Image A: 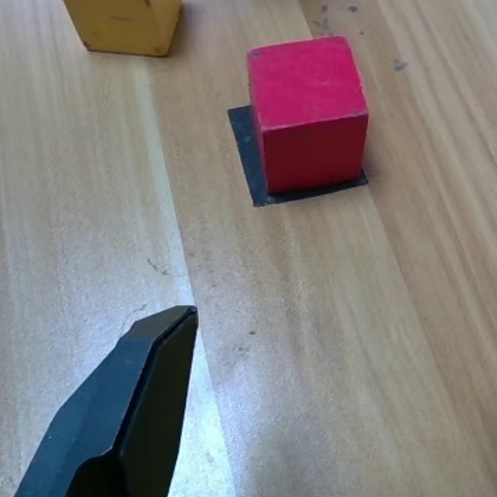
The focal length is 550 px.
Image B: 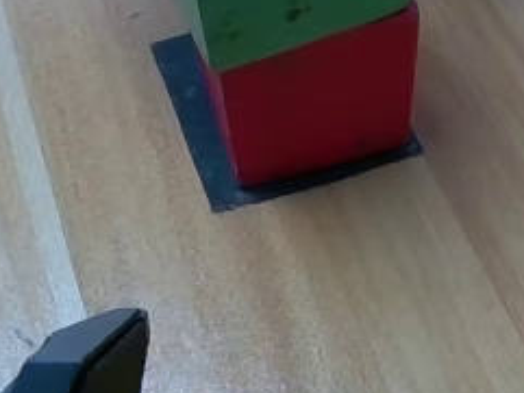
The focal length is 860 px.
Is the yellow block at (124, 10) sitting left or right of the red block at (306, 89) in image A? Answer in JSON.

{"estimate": "left"}

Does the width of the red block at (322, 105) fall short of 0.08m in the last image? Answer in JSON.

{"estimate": true}

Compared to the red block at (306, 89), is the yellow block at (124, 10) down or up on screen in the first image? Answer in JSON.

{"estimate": "up"}

